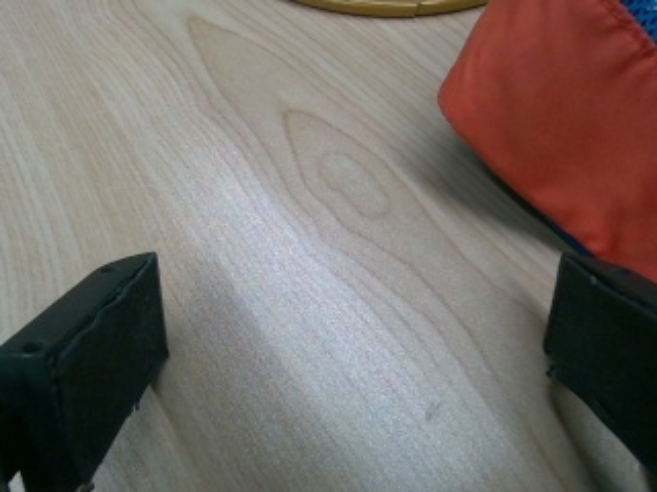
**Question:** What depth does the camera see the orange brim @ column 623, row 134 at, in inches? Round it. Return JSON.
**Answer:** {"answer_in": 4}

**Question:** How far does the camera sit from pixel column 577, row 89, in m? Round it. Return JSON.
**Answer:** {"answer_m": 0.09}

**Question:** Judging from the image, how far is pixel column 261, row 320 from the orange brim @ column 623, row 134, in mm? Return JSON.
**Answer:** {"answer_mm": 87}

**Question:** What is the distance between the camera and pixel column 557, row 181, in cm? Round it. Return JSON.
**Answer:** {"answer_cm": 10}

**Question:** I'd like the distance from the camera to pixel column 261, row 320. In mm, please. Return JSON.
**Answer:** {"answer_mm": 102}

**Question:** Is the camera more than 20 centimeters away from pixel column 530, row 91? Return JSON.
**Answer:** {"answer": false}

